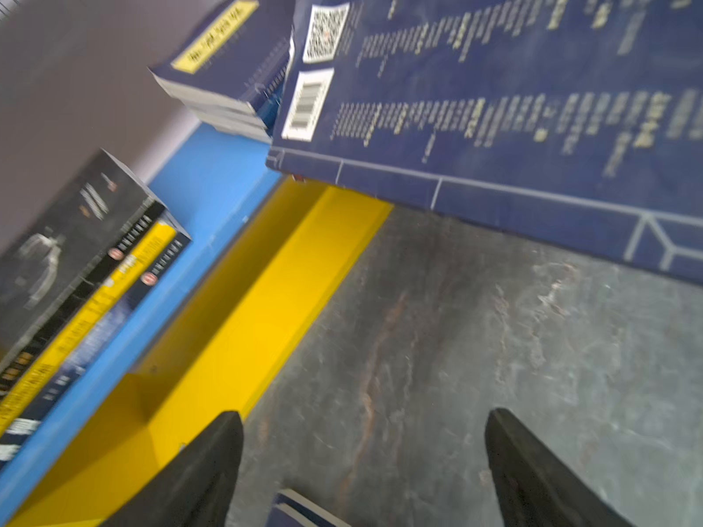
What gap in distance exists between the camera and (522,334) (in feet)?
0.729

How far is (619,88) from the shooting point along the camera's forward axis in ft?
0.215

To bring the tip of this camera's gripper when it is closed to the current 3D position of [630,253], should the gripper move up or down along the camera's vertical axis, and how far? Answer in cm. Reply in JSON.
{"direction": "up", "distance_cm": 5.2}

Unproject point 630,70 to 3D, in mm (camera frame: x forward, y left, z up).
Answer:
(65, -63, 41)

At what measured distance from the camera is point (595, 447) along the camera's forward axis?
177 mm

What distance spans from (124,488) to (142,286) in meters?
0.191

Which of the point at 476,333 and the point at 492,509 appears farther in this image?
the point at 476,333

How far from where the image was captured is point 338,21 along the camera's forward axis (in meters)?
0.144

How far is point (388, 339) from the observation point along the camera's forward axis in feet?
0.896

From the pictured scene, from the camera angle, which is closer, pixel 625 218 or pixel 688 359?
pixel 625 218

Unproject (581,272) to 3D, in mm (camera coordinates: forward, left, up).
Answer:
(221, -175, -7)

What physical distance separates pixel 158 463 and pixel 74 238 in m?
0.234

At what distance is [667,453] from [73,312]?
14.38 inches

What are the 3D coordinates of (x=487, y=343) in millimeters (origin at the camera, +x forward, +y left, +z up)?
(231, -107, -58)

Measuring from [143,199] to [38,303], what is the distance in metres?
0.093

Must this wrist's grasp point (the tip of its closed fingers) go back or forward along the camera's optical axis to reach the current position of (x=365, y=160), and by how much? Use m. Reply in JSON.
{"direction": "forward", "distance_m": 0.026}

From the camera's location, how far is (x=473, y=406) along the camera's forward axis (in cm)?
21.7

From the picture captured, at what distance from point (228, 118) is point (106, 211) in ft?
0.375

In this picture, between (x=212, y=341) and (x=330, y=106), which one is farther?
(x=212, y=341)

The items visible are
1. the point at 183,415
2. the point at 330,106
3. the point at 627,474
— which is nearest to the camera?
the point at 330,106

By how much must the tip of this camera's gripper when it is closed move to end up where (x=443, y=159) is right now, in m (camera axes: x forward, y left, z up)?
(0.002, -0.029, 0.082)

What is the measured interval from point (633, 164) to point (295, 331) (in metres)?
0.293

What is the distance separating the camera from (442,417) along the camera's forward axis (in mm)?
223

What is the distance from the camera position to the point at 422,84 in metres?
0.106

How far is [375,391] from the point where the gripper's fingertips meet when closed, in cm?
17.2

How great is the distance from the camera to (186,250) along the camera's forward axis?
8.95 inches

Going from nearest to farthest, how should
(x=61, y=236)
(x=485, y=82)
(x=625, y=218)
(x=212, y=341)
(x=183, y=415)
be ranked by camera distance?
(x=625, y=218) → (x=485, y=82) → (x=61, y=236) → (x=183, y=415) → (x=212, y=341)
